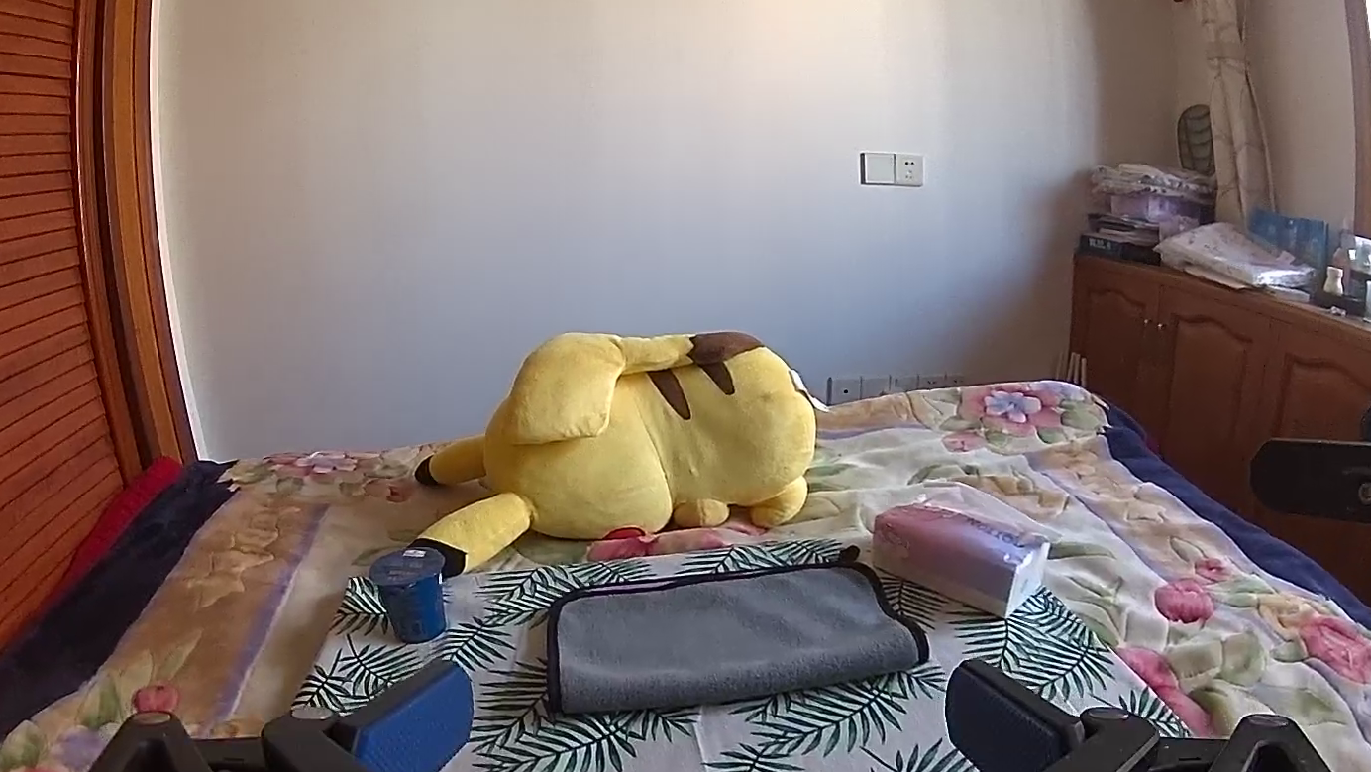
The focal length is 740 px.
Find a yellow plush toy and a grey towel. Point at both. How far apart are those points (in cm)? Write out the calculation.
Yellow plush toy: at (610, 433), depth ≈ 79.0 cm
Grey towel: at (715, 639), depth ≈ 59.1 cm
Gap in the image plane ≈ 21.5 cm
Depth gap = 79.0 - 59.1 = 19.9 cm
Distance = sqrt(gap in the image plane^2 + depth gap^2) = sqrt(21.5^2 + 19.9^2) = 29.3 cm
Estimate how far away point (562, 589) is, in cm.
69.3
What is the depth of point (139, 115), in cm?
122.9
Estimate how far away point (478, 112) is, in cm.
152.6
